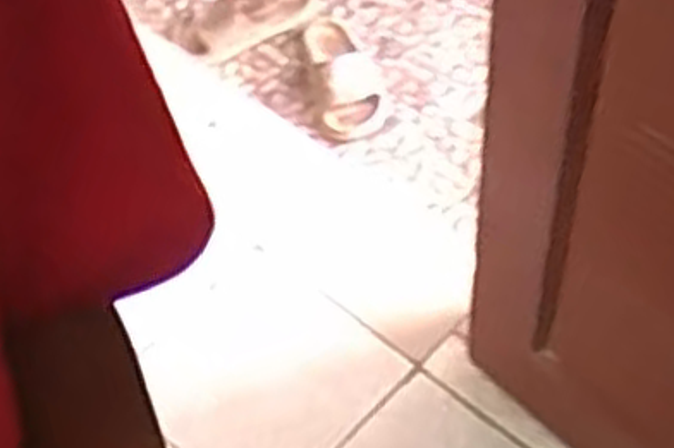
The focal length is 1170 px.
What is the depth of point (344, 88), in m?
1.857
